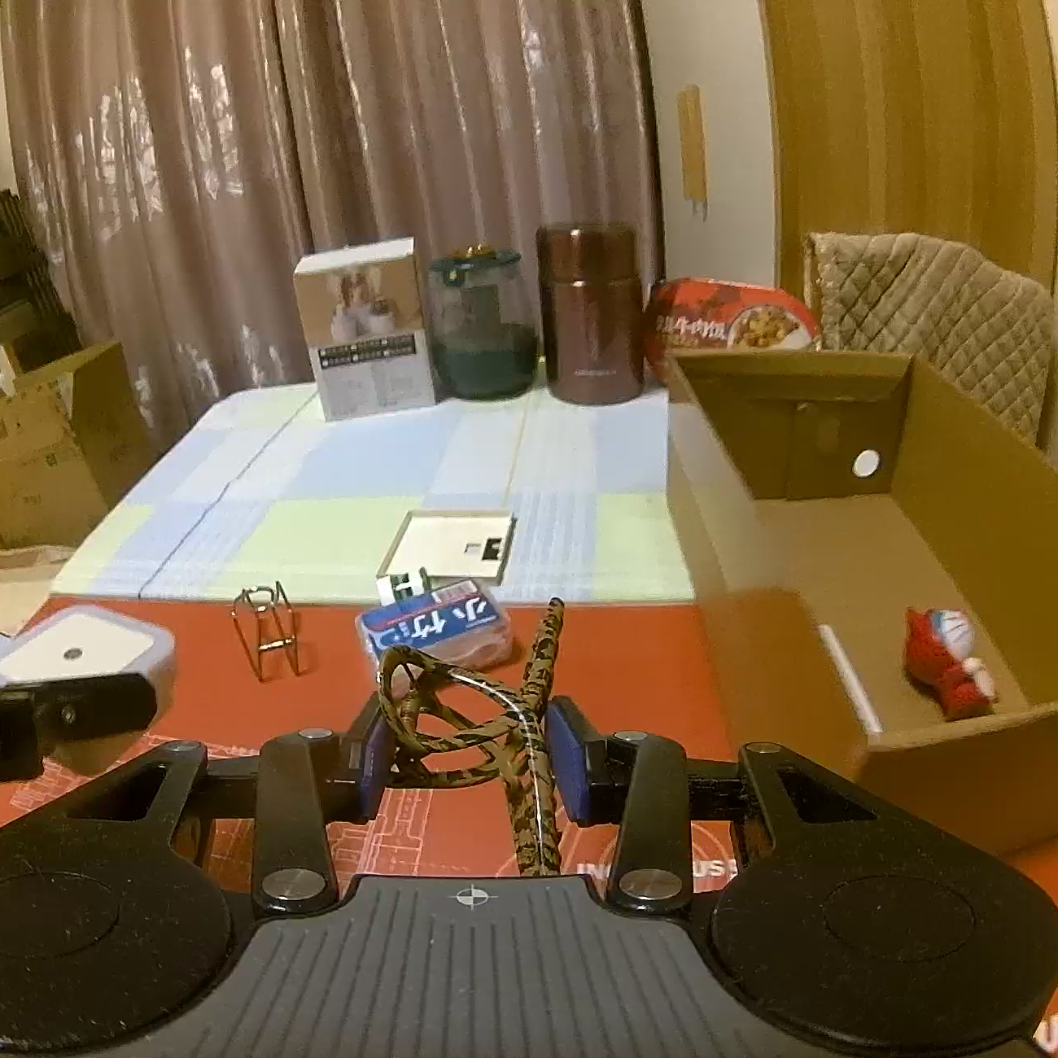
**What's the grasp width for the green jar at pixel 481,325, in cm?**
11.3 centimeters.

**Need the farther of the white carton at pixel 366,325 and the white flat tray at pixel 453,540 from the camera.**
The white carton.

